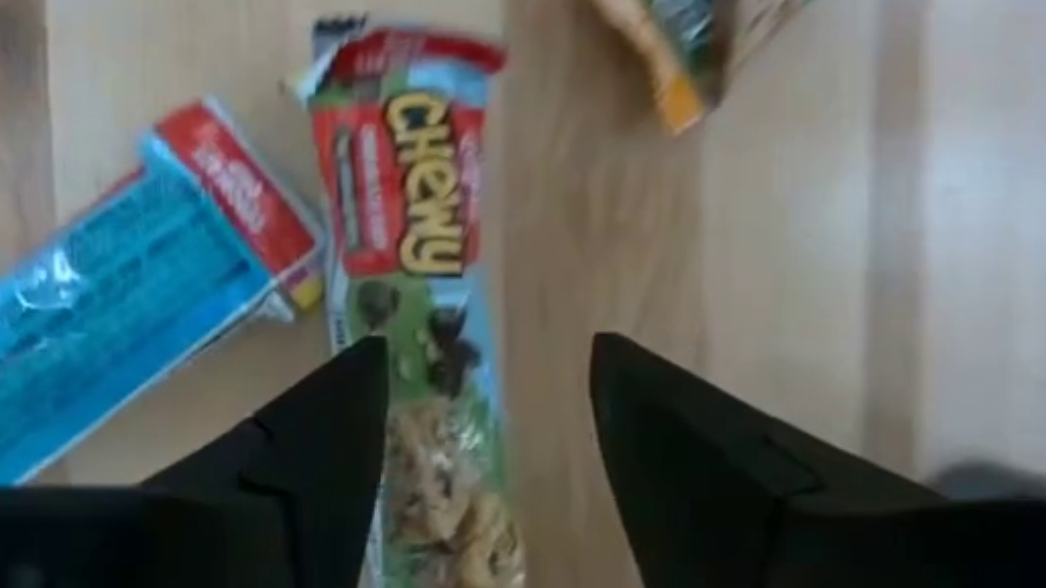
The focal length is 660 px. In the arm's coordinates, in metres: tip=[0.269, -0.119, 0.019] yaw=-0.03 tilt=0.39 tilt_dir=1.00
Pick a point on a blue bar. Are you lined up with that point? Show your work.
Blue bar: pixel (86, 338)
Spot straight below the gripper: (482, 360)
Offset right in the picture ≈ -0.066 m
Offset up in the picture ≈ 0.005 m
Picture right, in the arm's axes = (cos(yaw), sin(yaw)) = (cos(-0.03), sin(-0.03)) = (1.000, -0.030)
Picture up, in the arm's axes = (-sin(yaw), cos(yaw)) = (0.030, 1.000)
Move = offset right × picture right + offset up × picture up = -0.066 × (1.000, -0.030) + 0.005 × (0.030, 1.000) = (-0.066, 0.007) m
New position = tip + move = (0.269, -0.119) + (-0.066, 0.007) = (0.203, -0.112) m
Length of the move = √((-0.066)² + 0.007²) = 0.066 m
Lined up (within 0.02 m)? 0.066 ≥ 0.02, so no
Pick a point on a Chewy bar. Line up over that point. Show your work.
Chewy bar: pixel (412, 306)
Spot straight below the gripper: (482, 360)
Offset right in the picture ≈ -0.012 m
Offset up in the picture ≈ 0.010 m
Picture right, in the arm's axes = (cos(yaw), sin(yaw)) = (cos(-0.03), sin(-0.03)) = (1.000, -0.030)
Picture up, in the arm's axes = (-sin(yaw), cos(yaw)) = (0.030, 1.000)
Move = offset right × picture right + offset up × picture up = -0.012 × (1.000, -0.030) + 0.010 × (0.030, 1.000) = (-0.012, 0.010) m
New position = tip + move = (0.269, -0.119) + (-0.012, 0.010) = (0.257, -0.109) m
Length of the move = √((-0.012)² + 0.010²) = 0.016 m
Already lined up (within 0.02 m)? 0.016 < 0.02, so yes
